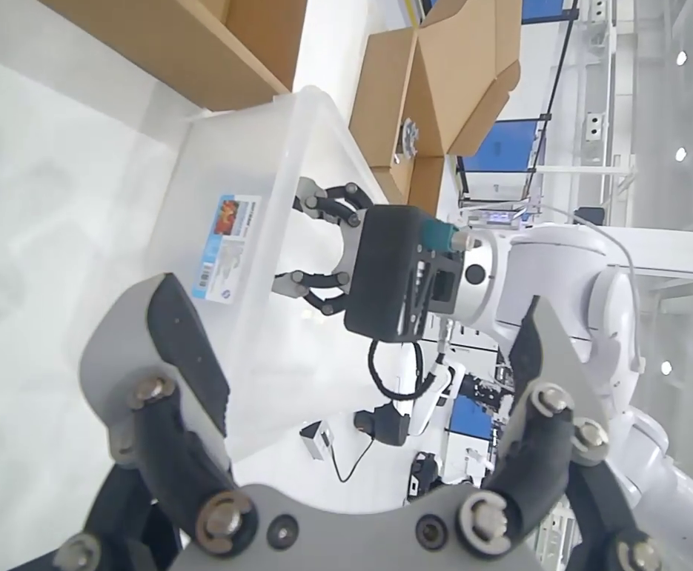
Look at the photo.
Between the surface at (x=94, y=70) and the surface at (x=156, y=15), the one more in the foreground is the surface at (x=156, y=15).
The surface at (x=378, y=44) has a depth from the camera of 477 mm.
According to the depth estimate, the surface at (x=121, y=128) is 201 mm from the camera.
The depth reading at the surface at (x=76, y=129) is 180 mm.
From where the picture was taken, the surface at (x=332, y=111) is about 218 mm away.
